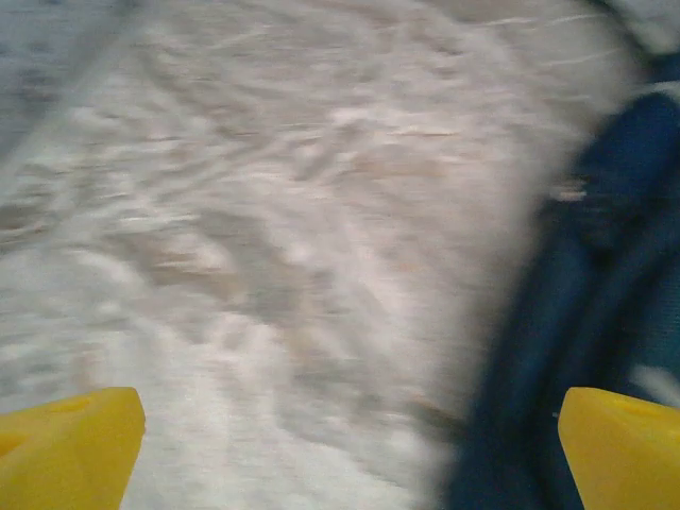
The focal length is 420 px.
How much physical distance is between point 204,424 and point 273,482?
1.91 inches

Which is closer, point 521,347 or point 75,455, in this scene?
point 75,455

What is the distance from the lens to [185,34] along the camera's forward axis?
30.6cm

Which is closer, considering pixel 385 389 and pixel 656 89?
pixel 385 389

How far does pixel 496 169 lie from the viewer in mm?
294

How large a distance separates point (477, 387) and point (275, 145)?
20.1 centimetres

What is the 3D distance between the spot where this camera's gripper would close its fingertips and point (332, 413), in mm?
151

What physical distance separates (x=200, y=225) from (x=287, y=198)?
2.26 inches

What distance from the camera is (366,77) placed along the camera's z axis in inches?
12.14

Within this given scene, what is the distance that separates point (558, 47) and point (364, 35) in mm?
159

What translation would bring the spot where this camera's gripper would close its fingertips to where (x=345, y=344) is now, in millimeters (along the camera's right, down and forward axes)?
(-1, 18, 154)

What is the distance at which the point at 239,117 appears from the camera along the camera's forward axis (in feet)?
0.945

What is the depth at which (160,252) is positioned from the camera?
9.98 inches

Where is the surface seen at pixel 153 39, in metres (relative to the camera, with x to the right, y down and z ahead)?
(-0.140, -0.158, 0.302)

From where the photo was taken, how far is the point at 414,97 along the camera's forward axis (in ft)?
1.007

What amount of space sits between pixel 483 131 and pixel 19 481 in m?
0.310

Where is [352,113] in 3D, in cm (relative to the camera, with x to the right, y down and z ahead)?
(0.5, -10.2, 29.7)

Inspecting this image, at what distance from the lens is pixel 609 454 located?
3.03 inches

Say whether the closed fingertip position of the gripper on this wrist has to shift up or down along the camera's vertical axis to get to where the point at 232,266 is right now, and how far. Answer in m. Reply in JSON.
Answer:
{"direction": "up", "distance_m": 0.029}

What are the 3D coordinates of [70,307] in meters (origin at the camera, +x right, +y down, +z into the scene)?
(-0.159, 0.030, 0.238)

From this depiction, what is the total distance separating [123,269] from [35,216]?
67 millimetres

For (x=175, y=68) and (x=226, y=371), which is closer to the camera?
(x=226, y=371)

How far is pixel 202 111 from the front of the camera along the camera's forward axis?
28.7cm

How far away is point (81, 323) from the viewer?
236 millimetres

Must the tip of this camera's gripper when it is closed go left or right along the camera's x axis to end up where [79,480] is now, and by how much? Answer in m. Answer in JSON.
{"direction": "left", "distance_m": 0.049}

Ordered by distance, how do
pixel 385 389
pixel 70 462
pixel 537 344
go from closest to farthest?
pixel 70 462
pixel 537 344
pixel 385 389

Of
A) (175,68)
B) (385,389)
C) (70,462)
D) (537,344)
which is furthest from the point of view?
(175,68)
